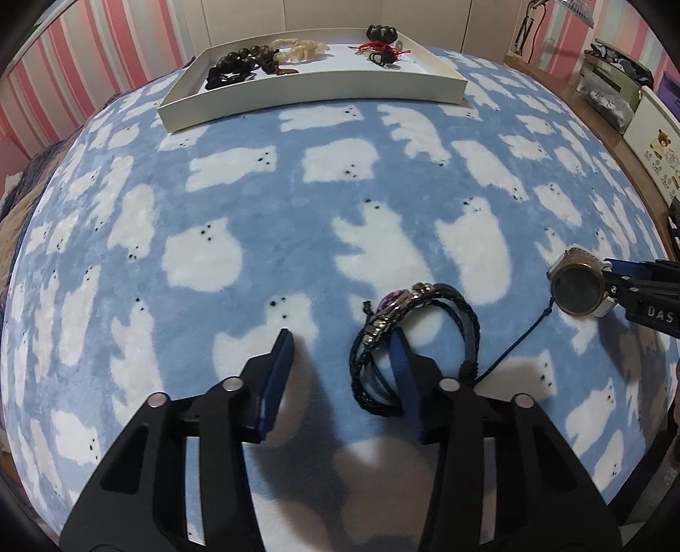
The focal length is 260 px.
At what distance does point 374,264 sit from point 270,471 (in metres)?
0.12

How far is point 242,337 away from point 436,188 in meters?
0.16

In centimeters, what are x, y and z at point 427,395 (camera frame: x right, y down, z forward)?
(2.7, 3.9, 7.2)

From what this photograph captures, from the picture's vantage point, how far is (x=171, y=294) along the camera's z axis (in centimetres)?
13.4

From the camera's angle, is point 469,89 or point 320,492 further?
point 469,89

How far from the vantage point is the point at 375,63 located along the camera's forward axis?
0.914 ft

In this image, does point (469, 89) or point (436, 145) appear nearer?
point (436, 145)

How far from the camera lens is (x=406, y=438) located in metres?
0.10

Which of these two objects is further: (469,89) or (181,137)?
(469,89)

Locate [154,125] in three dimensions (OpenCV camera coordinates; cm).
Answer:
(-22.2, -17.4, 21.9)

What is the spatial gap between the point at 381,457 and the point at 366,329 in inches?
2.53

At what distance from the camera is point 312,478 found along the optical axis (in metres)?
0.09

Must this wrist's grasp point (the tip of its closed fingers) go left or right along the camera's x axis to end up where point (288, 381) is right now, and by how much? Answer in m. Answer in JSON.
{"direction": "left", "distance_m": 0.024}

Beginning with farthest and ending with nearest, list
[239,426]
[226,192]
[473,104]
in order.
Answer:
[473,104], [226,192], [239,426]

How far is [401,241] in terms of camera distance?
152 millimetres

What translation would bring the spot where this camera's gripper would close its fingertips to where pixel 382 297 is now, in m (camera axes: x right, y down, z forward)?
(0.023, -0.021, 0.006)

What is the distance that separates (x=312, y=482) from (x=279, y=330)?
79mm

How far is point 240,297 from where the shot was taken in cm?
13.5

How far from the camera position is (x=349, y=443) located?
0.338 feet

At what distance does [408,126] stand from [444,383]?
216 mm

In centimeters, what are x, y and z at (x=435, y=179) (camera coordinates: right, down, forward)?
(7.1, -6.7, 17.7)

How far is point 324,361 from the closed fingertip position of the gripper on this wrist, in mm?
15

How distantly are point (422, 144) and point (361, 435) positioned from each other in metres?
0.21

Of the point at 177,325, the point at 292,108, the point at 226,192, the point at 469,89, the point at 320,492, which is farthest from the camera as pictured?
the point at 469,89

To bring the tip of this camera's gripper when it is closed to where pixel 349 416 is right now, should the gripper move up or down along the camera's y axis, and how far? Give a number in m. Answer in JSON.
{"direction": "down", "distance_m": 0.034}

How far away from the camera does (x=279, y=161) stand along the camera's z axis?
0.18 m

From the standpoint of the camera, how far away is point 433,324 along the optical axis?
0.426ft
